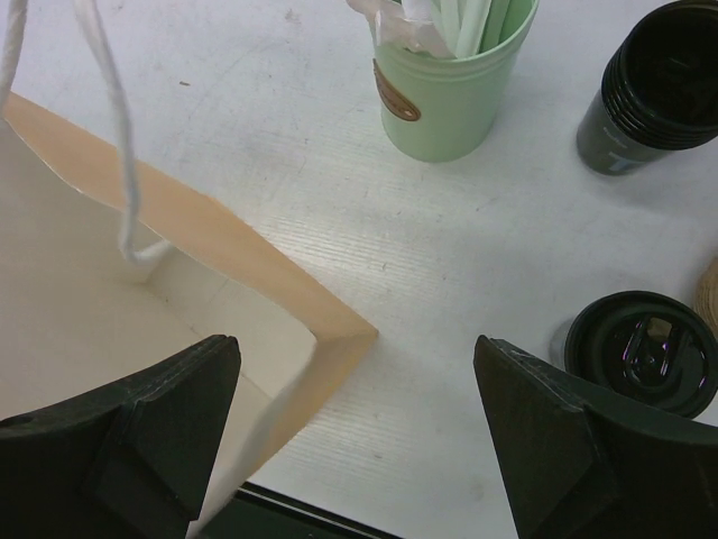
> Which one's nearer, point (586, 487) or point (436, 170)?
point (586, 487)
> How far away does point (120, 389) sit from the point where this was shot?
9.2 centimeters
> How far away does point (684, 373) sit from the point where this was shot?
26.4 centimeters
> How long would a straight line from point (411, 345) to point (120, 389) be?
31.7 centimeters
